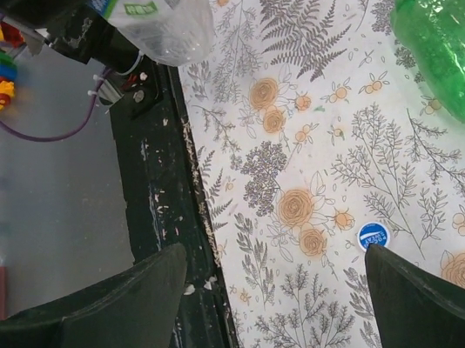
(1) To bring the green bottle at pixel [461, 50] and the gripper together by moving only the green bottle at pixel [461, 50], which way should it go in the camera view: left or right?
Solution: left
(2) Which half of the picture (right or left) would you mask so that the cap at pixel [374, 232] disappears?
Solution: right
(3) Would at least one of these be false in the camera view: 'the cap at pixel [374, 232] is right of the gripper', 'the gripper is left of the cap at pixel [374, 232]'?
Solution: no
